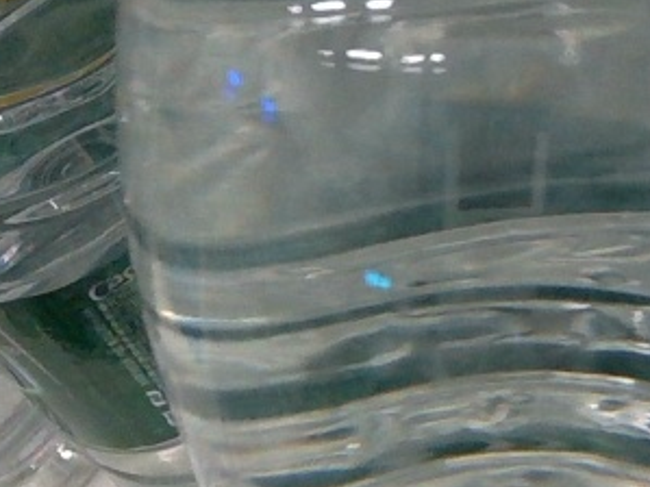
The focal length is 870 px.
Q: what is distance of the surface at column 7, row 116 to the camera
A) 19.7 centimetres
B) 12.1 centimetres
A: B
Q: Camera-to-surface at column 398, row 455 range?
A) 5.3 centimetres
B) 8.4 centimetres
C) 3.4 centimetres
A: B
Q: What's the z-distance of the surface at column 494, row 470 from the camera?
A) 8.2 centimetres
B) 5.6 centimetres
C) 12.0 centimetres
A: A
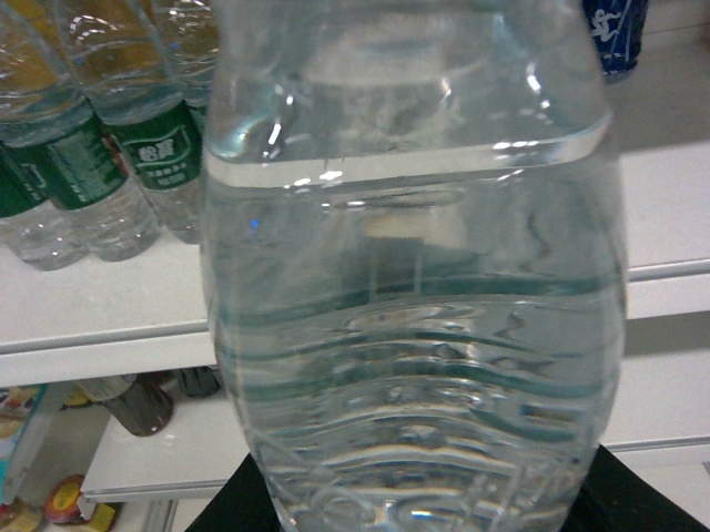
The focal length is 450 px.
Q: what is distance of the surface at column 627, row 492 to the camera
A) 11.0 centimetres
B) 6.8 centimetres
A: B
Q: Camera-to-surface at column 74, row 326 range?
A) 33.7 centimetres
B) 97.1 centimetres
C) 19.9 centimetres
D) 57.2 centimetres
A: A
Q: What's the z-distance of the surface at column 84, row 109 from the camera?
A) 31.6 centimetres
B) 63.5 centimetres
A: A
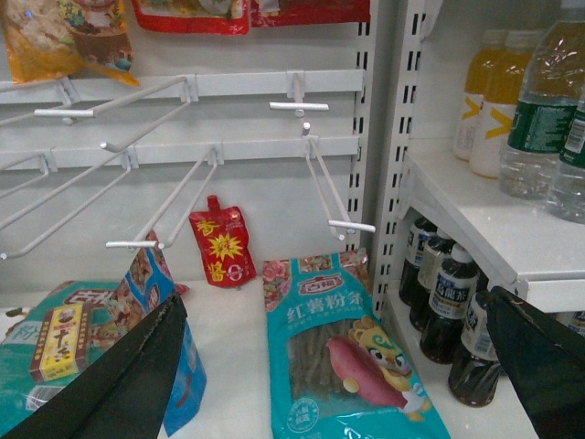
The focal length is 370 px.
Q: what is distance of the surface at column 173, row 342 to the camera
A) 19.4 centimetres
B) 9.1 centimetres
A: B
Q: Camera-to-surface at column 140, row 283 range?
A) 39.7 centimetres
B) 86.3 centimetres
A: A
Q: What's the z-distance of the surface at column 148, row 327 from the camera?
A) 4.7 centimetres
B) 1.5 centimetres
C) 2.7 centimetres
D) 8.3 centimetres
A: D
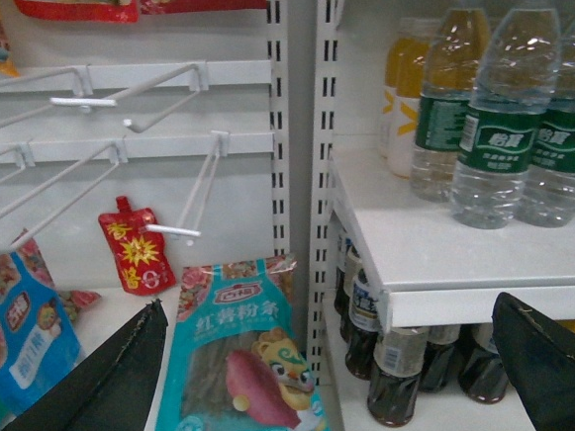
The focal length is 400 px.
Q: what is distance of the surface at column 354, row 108 to the camera
A) 35.6 centimetres
B) 60.2 centimetres
A: B
Q: Camera-to-surface at column 414, row 290 range?
A) 8.0 centimetres
B) 4.0 centimetres
C) 32.2 centimetres
D) 16.1 centimetres
A: C
Q: What's the z-distance of the surface at column 246, row 213 from the camera?
A) 67.6 centimetres
B) 38.0 centimetres
C) 12.0 centimetres
D) 21.3 centimetres
A: A
